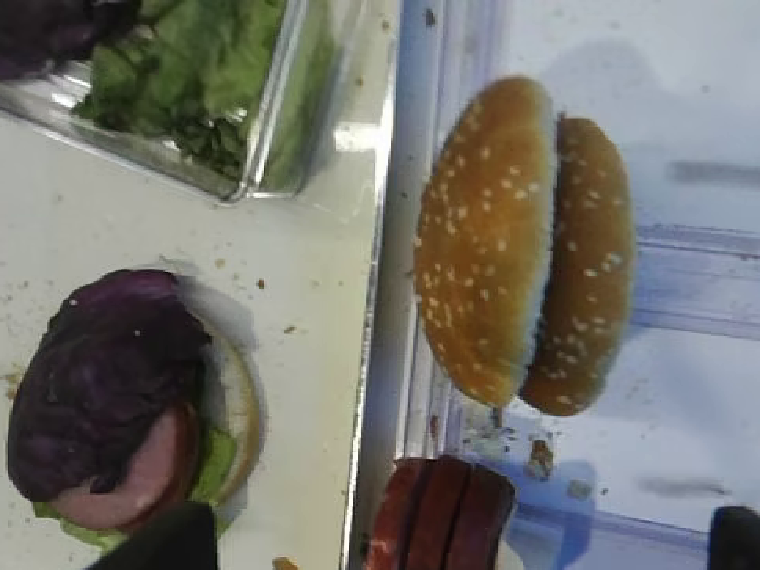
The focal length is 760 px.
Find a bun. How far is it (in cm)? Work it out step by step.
Location: (482, 242)
Endpoints: (472, 398), (495, 81)
Size in the image = √((495 − 472)² + (398 − 81)²) = 318 px
Physical size ≈ 8.8 cm
Distance = focal length × physical size ÷ size in the image = 760 × 8.8 ÷ 318 = 21.0 cm
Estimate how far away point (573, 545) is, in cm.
29.2
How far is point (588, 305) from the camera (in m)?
0.197
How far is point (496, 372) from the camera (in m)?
0.204
